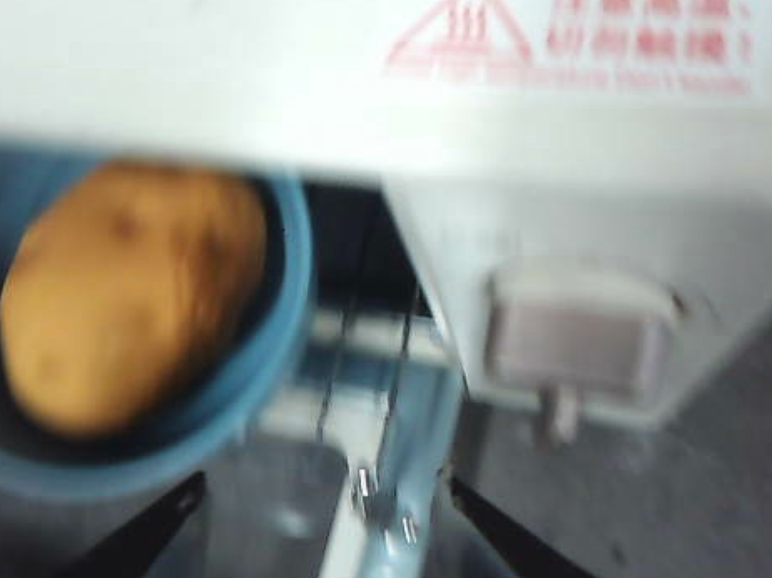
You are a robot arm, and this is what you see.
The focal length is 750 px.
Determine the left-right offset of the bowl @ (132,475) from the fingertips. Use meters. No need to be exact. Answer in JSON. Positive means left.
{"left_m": 0.05}
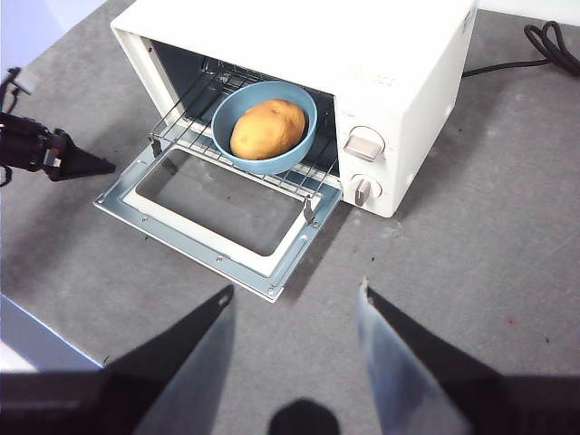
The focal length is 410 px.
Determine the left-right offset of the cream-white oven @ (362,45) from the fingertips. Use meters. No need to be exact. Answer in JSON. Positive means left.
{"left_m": -0.06}
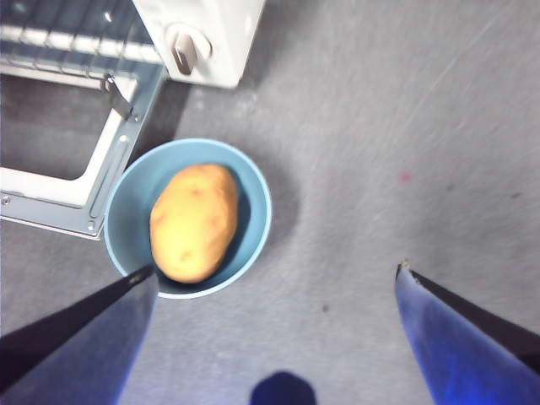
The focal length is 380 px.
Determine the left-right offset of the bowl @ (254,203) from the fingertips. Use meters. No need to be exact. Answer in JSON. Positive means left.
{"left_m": 0.02}
